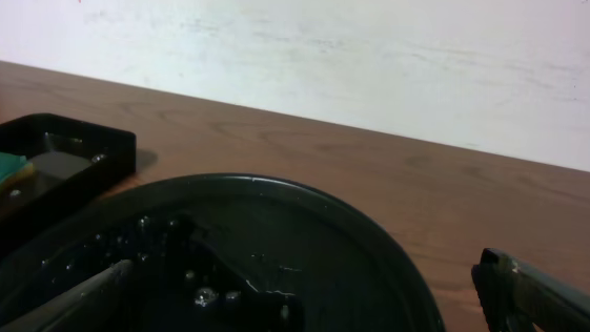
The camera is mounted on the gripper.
Prompt: So how far away from us is the point at (150, 230) in this picture? No need to be exact. Spell it out.
Response: Thirty-five centimetres

Prompt: So how far away from us is the point at (387, 295) in this picture? No need to be exact. Spell it out.
Response: Twenty-nine centimetres

Prompt: So how far away from us is the point at (584, 149) in this picture? No need to be exact. Spell it out.
Response: Fifty-three centimetres

Prompt: So how far away from us is the point at (175, 61) in this picture? No need to be exact. Spell it out.
Response: Sixty-eight centimetres

Prompt: So how far away from us is the point at (584, 29) in this picture? No need to be exact. Spell it out.
Response: Forty-six centimetres

Prompt: So how far away from us is the point at (251, 211) in this picture? No need to be exact. Spell it out.
Response: Thirty-nine centimetres

Prompt: What distance separates the point at (514, 246) from the point at (584, 149)? No need to be exact. Spell it out.
Response: Twenty-nine centimetres

